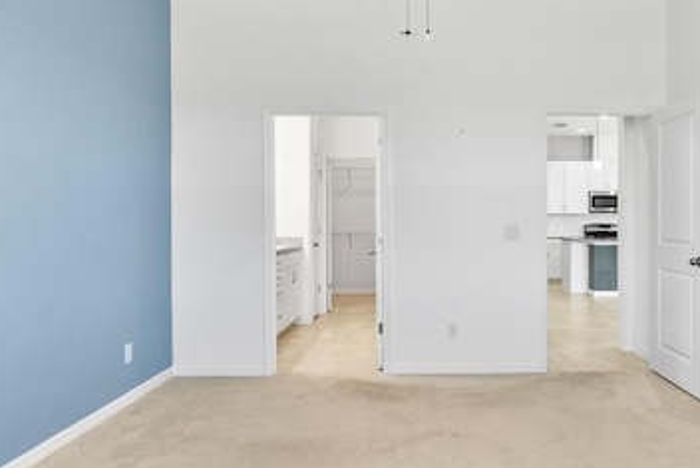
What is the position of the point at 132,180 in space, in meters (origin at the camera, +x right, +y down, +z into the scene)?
(-1.33, -0.34, 3.70)

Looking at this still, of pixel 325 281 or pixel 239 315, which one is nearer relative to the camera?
pixel 239 315

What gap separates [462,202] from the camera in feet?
13.1

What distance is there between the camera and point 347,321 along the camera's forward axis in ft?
20.7

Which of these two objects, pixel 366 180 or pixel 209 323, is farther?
pixel 366 180

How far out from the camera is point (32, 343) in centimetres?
285

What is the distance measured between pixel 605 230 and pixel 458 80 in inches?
204

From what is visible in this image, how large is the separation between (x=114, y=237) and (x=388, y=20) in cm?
236

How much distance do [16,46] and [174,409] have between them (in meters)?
2.12

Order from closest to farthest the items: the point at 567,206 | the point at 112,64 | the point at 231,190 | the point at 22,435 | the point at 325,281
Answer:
the point at 22,435 → the point at 112,64 → the point at 231,190 → the point at 325,281 → the point at 567,206

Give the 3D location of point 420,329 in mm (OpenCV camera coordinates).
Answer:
(547, 711, 4043)

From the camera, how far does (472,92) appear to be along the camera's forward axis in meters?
3.97

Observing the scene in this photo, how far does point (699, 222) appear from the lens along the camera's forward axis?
308cm

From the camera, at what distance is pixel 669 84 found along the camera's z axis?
147 inches

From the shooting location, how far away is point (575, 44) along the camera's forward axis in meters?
3.86

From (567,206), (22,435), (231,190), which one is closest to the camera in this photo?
(22,435)

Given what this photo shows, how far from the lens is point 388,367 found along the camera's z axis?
4056 mm

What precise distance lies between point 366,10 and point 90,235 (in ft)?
7.82

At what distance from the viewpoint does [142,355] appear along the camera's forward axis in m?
3.85

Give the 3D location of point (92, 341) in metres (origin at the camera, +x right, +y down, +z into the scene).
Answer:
(-1.39, 0.60, 3.32)

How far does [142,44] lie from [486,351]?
3.16 meters

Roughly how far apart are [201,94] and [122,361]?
6.30 ft
